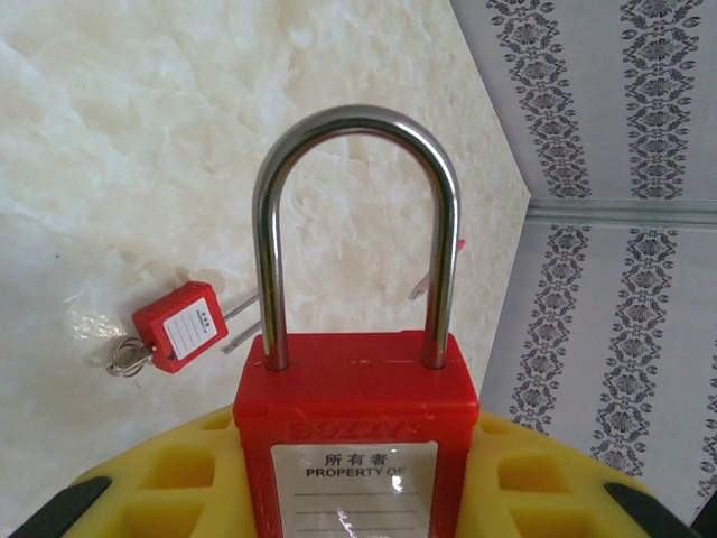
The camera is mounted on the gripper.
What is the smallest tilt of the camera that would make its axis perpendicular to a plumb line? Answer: about 36 deg
